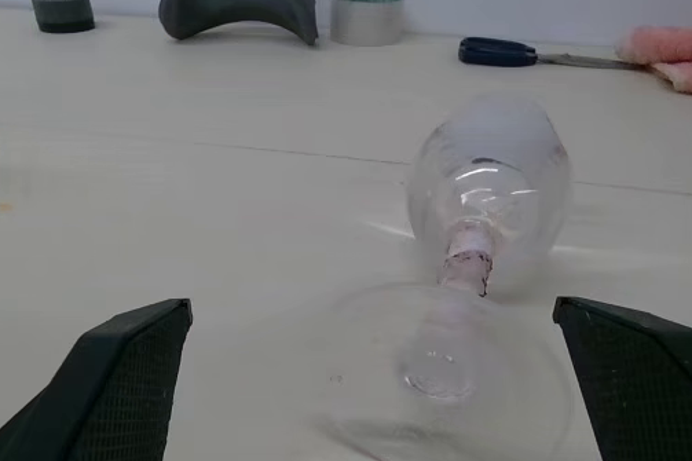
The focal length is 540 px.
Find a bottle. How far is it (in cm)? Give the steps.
Location: (489, 182)
Edge pixels: (414, 233), (565, 155)
Size in the image = √((565 - 414)² + (233 - 155)²) = 170 px
Real size ≈ 7.0 cm
Depth = focal length × real size / size in the image = 540 × 7.0 / 170 = 22.2 cm
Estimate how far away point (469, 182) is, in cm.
20.6
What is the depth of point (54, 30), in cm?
60.6
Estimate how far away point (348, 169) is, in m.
0.332
